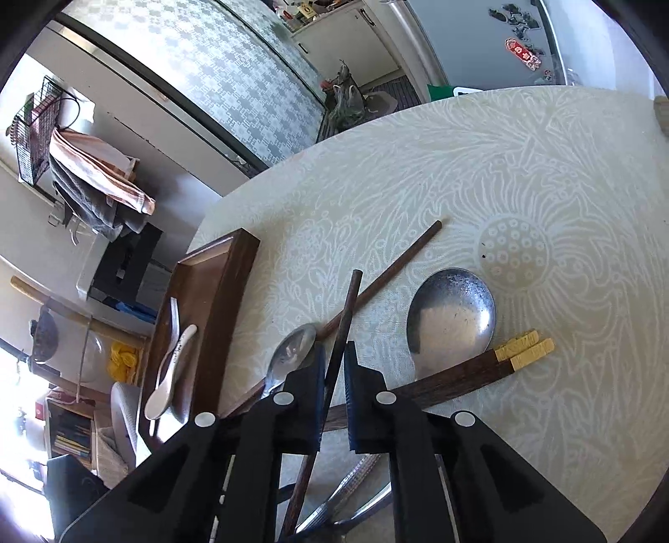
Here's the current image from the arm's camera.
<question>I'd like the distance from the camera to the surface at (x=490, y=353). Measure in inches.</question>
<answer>approx. 3.7 in</answer>
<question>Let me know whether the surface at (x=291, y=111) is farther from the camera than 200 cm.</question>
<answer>no</answer>
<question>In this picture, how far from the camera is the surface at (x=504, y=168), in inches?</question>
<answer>approx. 5.3 in</answer>
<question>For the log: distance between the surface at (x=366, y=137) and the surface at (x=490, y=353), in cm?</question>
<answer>approx. 23.8 cm</answer>
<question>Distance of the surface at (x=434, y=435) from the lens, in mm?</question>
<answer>approx. 67 mm</answer>
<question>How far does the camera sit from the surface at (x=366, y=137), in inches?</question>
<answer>approx. 9.5 in</answer>
